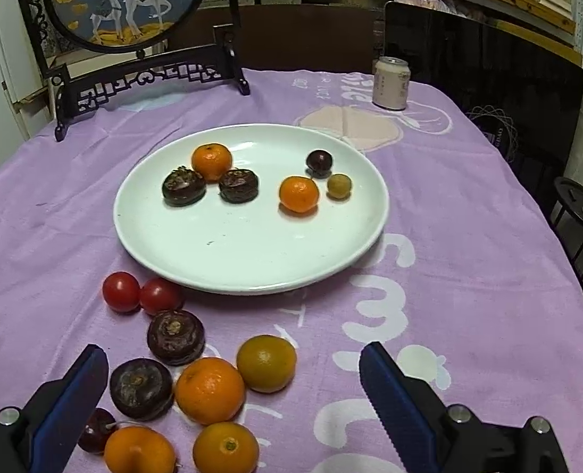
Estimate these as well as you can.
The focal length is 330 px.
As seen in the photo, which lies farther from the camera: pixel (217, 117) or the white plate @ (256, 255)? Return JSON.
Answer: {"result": "pixel (217, 117)"}
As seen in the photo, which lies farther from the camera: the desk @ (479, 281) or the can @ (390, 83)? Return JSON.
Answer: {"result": "can"}
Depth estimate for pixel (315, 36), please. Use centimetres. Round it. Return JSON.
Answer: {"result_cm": 109}
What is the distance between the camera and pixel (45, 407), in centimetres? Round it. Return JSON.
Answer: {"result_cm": 6}
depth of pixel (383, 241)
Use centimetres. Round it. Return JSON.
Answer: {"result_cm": 29}
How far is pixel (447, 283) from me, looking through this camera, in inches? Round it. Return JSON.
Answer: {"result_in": 10}
